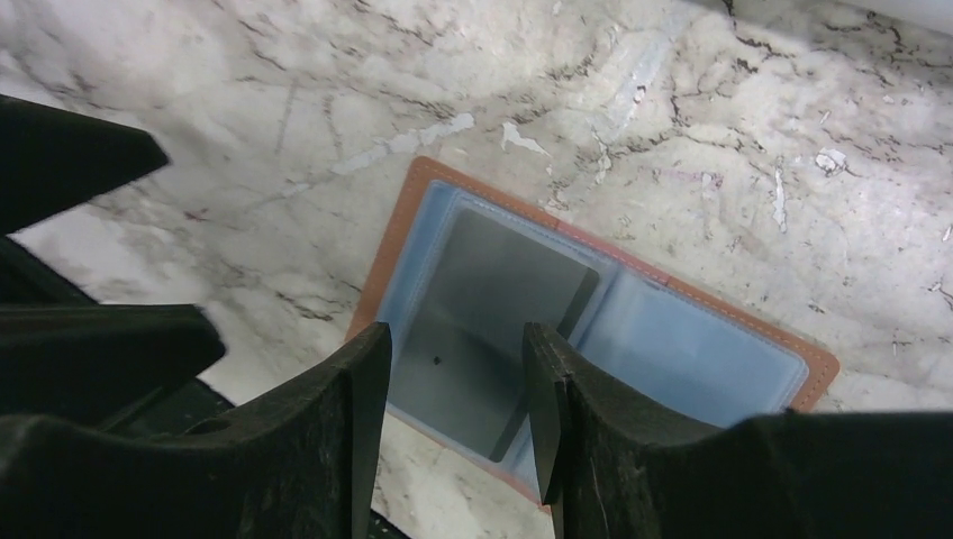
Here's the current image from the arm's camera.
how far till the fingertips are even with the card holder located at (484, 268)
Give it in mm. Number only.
35

